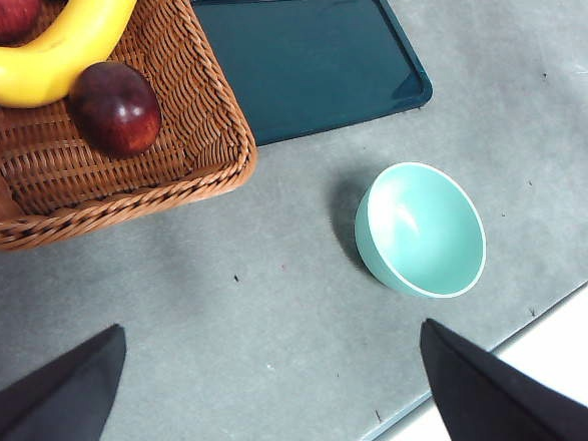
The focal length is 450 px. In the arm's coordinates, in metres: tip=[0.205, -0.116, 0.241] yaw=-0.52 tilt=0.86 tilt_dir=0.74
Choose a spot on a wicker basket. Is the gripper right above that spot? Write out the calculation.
Wicker basket: at (28, 186)
Going straight down, the gripper lands at: (167, 402)
Error right in the picture ≈ -0.112 m
Error up in the picture ≈ 0.137 m
Picture right, in the arm's axes = (cos(yaw), sin(yaw)) = (cos(-0.52), sin(-0.52)) = (0.868, -0.497)
Picture up, in the arm's axes = (-sin(yaw), cos(yaw)) = (0.497, 0.868)
Move = error right × picture right + error up × picture up = -0.112 × (0.868, -0.497) + 0.137 × (0.497, 0.868) = (-0.029, 0.175) m
Goal = tip + move = (0.205, -0.116) + (-0.029, 0.175) = (0.176, 0.059) m
Length of the move = √((-0.029)² + 0.175²) = 0.177 m
Lined up (within 0.02 m)? 0.177 ≥ 0.02, so no
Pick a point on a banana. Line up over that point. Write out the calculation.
Banana: at (32, 74)
Going straight down, the gripper lands at: (167, 402)
Error right in the picture ≈ -0.116 m
Error up in the picture ≈ 0.192 m
Picture right, in the arm's axes = (cos(yaw), sin(yaw)) = (cos(-0.52), sin(-0.52)) = (0.868, -0.497)
Picture up, in the arm's axes = (-sin(yaw), cos(yaw)) = (0.497, 0.868)
Move = error right × picture right + error up × picture up = -0.116 × (0.868, -0.497) + 0.192 × (0.497, 0.868) = (-0.005, 0.224) m
Goal = tip + move = (0.205, -0.116) + (-0.005, 0.224) = (0.200, 0.108) m
Length of the move = √((-0.005)² + 0.224²) = 0.224 m
Lined up already (within 0.02 m)? 0.224 ≥ 0.02, so no
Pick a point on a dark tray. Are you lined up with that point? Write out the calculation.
Dark tray: at (315, 59)
Going straight down, the gripper lands at: (167, 402)
Error right in the picture ≈ 0.115 m
Error up in the picture ≈ 0.334 m
Picture right, in the arm's axes = (cos(yaw), sin(yaw)) = (cos(-0.52), sin(-0.52)) = (0.868, -0.497)
Picture up, in the arm's axes = (-sin(yaw), cos(yaw)) = (0.497, 0.868)
Move = error right × picture right + error up × picture up = 0.115 × (0.868, -0.497) + 0.334 × (0.497, 0.868) = (0.266, 0.233) m
Goal = tip + move = (0.205, -0.116) + (0.266, 0.233) = (0.471, 0.117) m
Length of the move = √(0.266² + 0.233²) = 0.354 m
Lined up (within 0.02 m)? 0.354 ≥ 0.02, so no
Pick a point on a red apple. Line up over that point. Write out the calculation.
Red apple: at (114, 109)
Going straight down, the gripper lands at: (167, 402)
Error right in the picture ≈ -0.062 m
Error up in the picture ≈ 0.173 m
Picture right, in the arm's axes = (cos(yaw), sin(yaw)) = (cos(-0.52), sin(-0.52)) = (0.868, -0.497)
Picture up, in the arm's axes = (-sin(yaw), cos(yaw)) = (0.497, 0.868)
Move = error right × picture right + error up × picture up = -0.062 × (0.868, -0.497) + 0.173 × (0.497, 0.868) = (0.032, 0.181) m
Goal = tip + move = (0.205, -0.116) + (0.032, 0.181) = (0.237, 0.065) m
Length of the move = √(0.032² + 0.181²) = 0.184 m
Lined up already (within 0.02 m)? 0.184 ≥ 0.02, so no
